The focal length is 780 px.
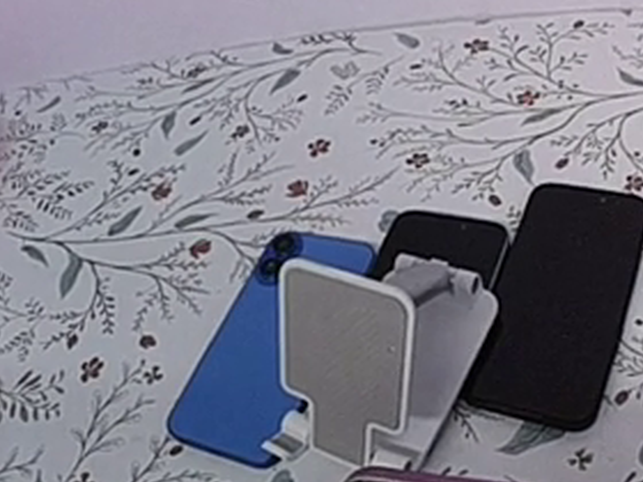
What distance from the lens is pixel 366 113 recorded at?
54.7 centimetres

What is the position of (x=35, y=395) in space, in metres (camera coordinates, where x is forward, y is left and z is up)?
(0.456, 0.177, -0.095)

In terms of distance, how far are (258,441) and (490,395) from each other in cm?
11.8

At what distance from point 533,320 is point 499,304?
0.021 metres

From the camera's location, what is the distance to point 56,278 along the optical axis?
1.722 ft

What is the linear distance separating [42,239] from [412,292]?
1.039 feet

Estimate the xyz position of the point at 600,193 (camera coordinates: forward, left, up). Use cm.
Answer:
(42.6, -15.8, 2.8)

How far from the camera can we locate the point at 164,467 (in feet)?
1.298

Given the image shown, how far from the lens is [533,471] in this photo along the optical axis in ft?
1.116

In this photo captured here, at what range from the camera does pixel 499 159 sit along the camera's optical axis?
18.94 inches

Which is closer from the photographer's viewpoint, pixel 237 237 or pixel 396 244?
pixel 396 244

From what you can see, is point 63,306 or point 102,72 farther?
point 102,72

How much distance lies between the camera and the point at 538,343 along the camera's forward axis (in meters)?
0.377

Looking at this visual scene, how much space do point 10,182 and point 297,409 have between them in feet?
1.220

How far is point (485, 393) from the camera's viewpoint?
0.367m

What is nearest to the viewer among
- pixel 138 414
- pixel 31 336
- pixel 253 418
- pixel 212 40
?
pixel 253 418

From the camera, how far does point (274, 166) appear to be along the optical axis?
1.763 ft
